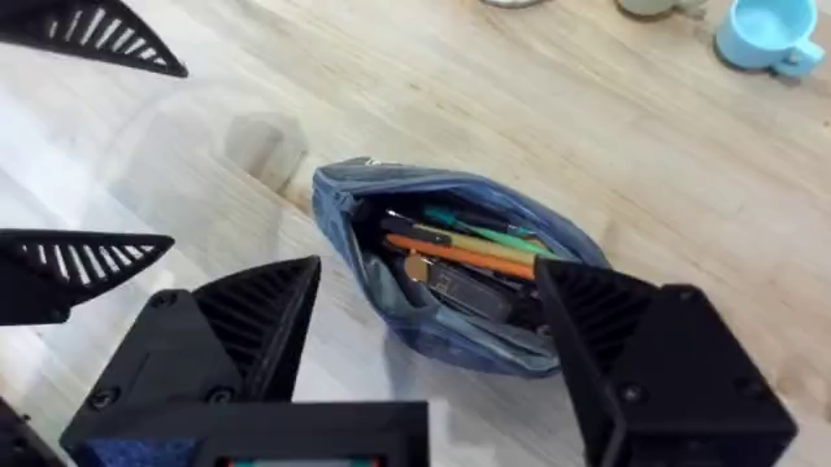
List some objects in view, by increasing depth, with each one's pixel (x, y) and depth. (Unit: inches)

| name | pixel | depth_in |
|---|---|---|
| blue pencil case | [343, 192] | 12.2 |
| orange pen | [495, 263] | 13.0 |
| yellow pencil | [458, 240] | 13.1 |
| green pen | [475, 219] | 13.2 |
| green pen | [444, 217] | 13.3 |
| light blue cup | [755, 34] | 14.1 |

